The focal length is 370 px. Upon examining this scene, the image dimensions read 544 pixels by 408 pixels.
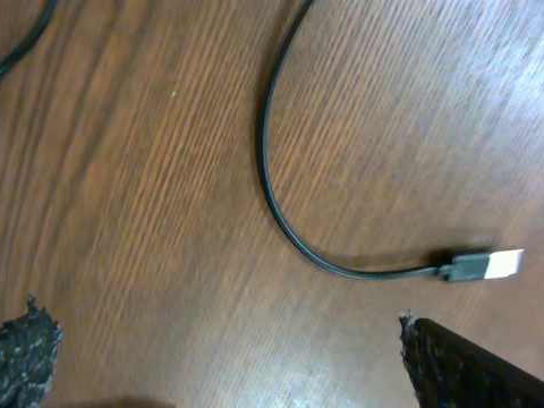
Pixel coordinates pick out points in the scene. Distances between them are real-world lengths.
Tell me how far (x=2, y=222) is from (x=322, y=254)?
0.409ft

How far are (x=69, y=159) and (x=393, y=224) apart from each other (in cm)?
12.9

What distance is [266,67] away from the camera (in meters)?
0.134

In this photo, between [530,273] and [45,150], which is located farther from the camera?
[530,273]

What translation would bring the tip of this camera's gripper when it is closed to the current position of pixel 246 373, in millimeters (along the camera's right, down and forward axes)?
(-2, 40, 65)

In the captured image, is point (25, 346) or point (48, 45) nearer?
point (25, 346)

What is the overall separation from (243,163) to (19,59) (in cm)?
8.6

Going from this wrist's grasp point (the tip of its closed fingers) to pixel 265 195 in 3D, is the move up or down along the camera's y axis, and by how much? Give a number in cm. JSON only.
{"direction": "up", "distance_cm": 3.7}

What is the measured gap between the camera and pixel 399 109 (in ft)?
0.479

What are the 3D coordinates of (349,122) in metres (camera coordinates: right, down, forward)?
(0.029, -0.031, 0.144)

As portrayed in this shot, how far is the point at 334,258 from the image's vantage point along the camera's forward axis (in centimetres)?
15.5

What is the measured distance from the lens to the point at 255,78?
0.440 ft

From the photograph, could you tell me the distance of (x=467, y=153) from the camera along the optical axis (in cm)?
15.5

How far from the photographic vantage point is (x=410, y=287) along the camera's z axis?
16.4 centimetres

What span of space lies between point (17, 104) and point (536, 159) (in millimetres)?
203

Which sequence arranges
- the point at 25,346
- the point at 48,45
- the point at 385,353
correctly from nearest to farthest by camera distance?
the point at 25,346
the point at 48,45
the point at 385,353

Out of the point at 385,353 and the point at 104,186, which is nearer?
the point at 104,186

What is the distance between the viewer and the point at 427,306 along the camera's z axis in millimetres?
168

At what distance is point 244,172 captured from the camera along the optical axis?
14.1 centimetres

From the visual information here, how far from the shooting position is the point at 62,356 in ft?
0.473

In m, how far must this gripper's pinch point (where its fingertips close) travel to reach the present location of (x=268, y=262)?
0.057

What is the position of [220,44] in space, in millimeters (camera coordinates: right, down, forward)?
(-18, -57, 129)

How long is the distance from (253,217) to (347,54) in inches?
2.75

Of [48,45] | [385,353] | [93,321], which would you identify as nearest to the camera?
[48,45]

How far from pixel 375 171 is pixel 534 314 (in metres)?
0.105

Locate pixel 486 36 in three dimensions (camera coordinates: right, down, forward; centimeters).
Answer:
(8.1, -6.3, 14.6)

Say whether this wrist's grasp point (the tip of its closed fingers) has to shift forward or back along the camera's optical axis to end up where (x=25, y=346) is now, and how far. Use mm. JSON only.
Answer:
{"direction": "back", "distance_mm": 19}
